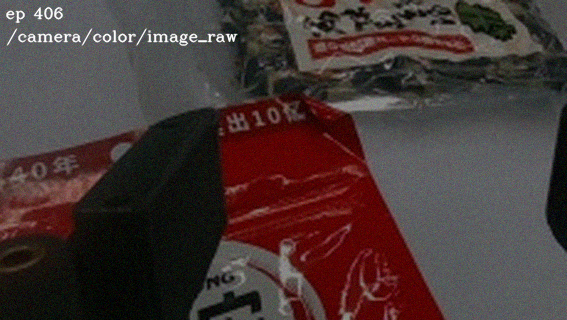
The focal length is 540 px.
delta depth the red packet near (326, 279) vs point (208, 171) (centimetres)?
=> 7.0 cm
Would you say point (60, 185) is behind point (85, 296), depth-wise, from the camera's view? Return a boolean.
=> true
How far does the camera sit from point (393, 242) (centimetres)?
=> 18.1 cm
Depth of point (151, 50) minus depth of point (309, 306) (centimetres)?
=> 5.8 cm
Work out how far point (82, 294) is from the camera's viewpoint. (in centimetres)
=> 7.1 cm
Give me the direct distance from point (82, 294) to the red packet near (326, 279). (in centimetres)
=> 11.0 cm
